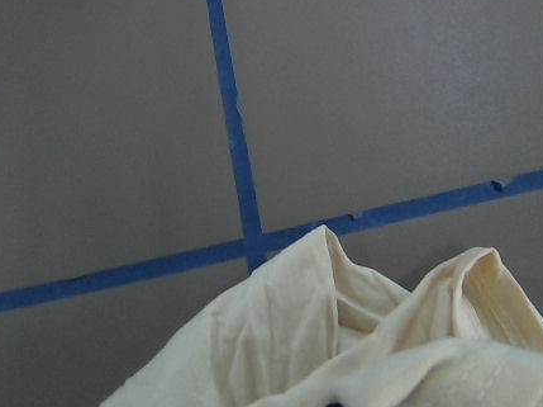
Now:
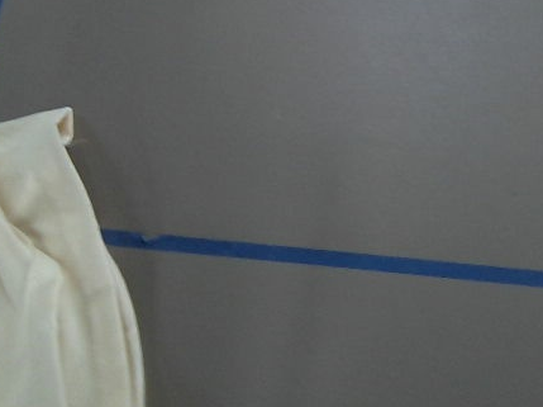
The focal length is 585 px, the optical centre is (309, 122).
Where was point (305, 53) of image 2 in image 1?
out of view
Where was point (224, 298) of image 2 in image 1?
out of view
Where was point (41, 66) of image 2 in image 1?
[293, 61]
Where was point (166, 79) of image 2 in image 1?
[429, 30]
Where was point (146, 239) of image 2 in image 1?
[498, 185]
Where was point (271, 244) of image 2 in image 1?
out of view
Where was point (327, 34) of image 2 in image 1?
out of view
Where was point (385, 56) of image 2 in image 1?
out of view
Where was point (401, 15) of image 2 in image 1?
out of view
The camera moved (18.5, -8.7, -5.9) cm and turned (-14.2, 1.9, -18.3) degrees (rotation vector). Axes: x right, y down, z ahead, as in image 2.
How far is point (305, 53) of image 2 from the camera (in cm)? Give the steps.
In image 1: out of view, so can't triangulate
Estimated depth ≈ 40.2 cm
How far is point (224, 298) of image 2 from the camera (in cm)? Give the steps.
In image 1: out of view, so can't triangulate
Estimated depth ≈ 35.6 cm
